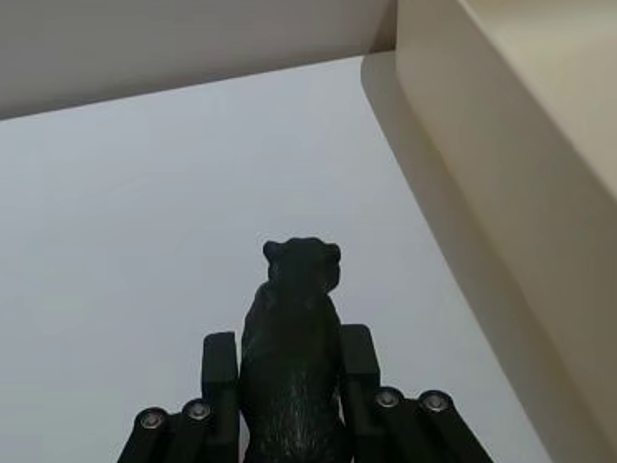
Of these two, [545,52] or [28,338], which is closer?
[28,338]

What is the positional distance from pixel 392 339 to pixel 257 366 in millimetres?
66

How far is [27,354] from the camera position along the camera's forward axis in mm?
197

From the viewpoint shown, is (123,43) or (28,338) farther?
(123,43)

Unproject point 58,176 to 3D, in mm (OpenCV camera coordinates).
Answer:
(-97, -21, 245)

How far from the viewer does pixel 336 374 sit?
16.1 cm

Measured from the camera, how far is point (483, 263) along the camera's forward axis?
0.755 feet

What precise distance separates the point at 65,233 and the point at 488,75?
0.491 feet

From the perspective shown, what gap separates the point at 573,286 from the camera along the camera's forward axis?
173mm

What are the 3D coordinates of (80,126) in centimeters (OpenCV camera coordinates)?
(-9.5, -4.4, 26.4)

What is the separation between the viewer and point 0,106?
27.1 centimetres

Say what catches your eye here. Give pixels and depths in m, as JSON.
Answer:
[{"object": "small black toy animal", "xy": [290, 354], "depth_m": 0.157}]

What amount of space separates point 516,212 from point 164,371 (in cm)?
11.5

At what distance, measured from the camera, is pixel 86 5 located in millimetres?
254

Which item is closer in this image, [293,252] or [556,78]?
[293,252]

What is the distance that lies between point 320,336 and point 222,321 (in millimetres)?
56

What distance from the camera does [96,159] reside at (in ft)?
0.826

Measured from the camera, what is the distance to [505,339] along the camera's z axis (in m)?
0.213
